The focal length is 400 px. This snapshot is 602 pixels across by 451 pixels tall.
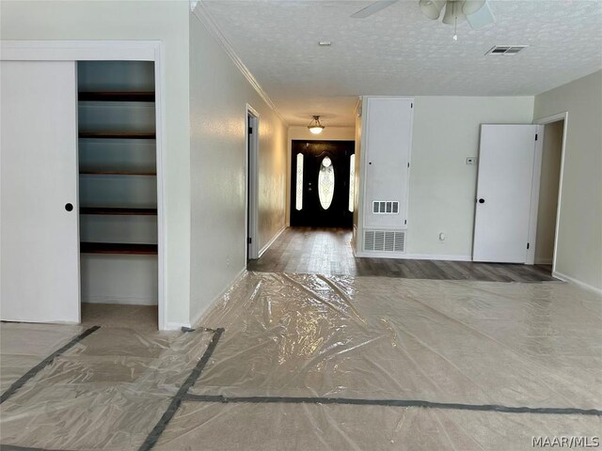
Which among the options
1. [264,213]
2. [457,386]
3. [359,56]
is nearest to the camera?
[457,386]

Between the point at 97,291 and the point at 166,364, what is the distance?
1615 millimetres

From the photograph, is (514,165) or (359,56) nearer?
(359,56)

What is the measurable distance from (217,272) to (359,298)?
1.37m

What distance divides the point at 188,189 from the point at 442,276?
3345 millimetres

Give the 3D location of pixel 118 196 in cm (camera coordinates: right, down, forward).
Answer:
(-164, -26, 361)

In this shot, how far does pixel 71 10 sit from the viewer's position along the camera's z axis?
2.82m

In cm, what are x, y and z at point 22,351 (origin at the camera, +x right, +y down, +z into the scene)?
(-178, 81, 256)

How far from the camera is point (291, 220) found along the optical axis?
1028 cm

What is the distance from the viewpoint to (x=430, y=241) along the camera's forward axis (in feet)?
19.8

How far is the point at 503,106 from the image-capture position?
5.77 meters

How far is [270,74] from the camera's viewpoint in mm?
4738

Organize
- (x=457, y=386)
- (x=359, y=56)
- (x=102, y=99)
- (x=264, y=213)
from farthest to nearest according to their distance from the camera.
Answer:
(x=264, y=213) → (x=359, y=56) → (x=102, y=99) → (x=457, y=386)

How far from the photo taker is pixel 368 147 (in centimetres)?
593

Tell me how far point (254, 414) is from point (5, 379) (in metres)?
1.43

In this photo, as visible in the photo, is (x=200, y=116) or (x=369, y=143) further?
(x=369, y=143)

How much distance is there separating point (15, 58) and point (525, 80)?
516cm

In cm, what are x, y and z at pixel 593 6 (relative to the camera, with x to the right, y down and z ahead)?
(205, -154, 281)

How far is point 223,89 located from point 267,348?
2369mm

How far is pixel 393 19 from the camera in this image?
3057mm

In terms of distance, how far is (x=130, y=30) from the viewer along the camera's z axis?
2814 millimetres

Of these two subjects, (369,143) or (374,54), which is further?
(369,143)

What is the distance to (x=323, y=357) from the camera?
2564 mm
